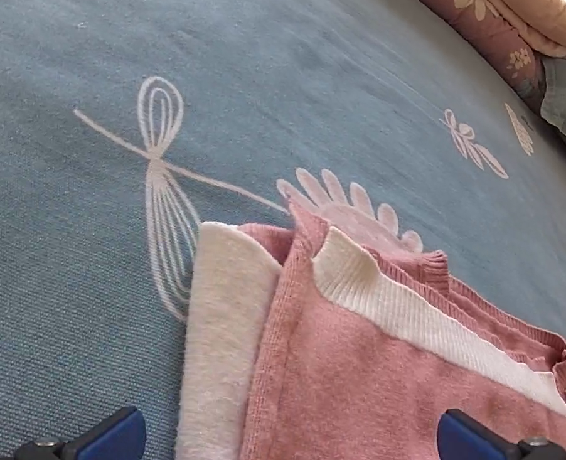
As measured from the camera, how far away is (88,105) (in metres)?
0.205

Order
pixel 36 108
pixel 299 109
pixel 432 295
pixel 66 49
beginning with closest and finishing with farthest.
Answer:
pixel 36 108, pixel 66 49, pixel 432 295, pixel 299 109

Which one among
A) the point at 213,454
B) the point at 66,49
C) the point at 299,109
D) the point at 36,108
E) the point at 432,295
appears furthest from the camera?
the point at 299,109

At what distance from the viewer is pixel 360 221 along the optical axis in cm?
29.2

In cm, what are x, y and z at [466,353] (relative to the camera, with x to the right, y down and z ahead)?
(10.7, 6.9, 25.1)

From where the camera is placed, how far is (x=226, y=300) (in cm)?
18.0

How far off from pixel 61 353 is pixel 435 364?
0.182 m

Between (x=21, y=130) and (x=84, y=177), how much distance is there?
0.122ft

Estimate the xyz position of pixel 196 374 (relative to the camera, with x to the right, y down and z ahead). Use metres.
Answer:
(-0.031, 0.051, 0.160)

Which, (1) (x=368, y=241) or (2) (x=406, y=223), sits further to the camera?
(2) (x=406, y=223)

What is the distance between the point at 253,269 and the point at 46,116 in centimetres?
11.7

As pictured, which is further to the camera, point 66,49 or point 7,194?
point 66,49

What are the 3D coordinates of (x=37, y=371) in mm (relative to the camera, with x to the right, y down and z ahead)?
(-83, 45, 136)

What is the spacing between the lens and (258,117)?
0.283m

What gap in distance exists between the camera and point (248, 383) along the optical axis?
0.165 metres

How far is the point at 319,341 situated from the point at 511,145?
552 millimetres

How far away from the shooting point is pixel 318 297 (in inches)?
8.24

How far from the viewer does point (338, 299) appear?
21.7cm

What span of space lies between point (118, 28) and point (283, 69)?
129 millimetres

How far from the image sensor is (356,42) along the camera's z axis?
17.81 inches

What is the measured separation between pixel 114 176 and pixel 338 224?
0.441 ft

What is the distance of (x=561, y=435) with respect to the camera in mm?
275

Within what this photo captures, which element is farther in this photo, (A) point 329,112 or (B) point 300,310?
(A) point 329,112
